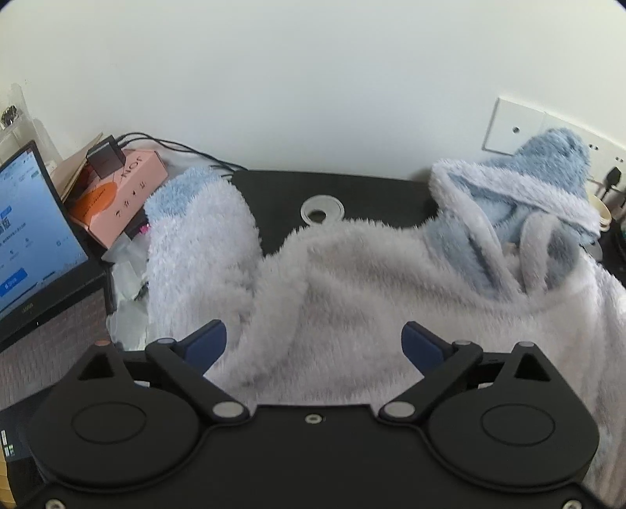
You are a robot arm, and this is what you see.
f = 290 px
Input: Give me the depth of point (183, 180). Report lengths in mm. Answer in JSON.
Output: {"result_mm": 394}
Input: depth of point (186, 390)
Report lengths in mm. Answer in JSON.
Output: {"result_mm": 64}
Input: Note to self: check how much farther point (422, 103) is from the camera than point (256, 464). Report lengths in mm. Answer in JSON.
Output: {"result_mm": 291}
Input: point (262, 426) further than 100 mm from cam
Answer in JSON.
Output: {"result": false}
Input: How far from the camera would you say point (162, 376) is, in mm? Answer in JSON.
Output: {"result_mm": 73}
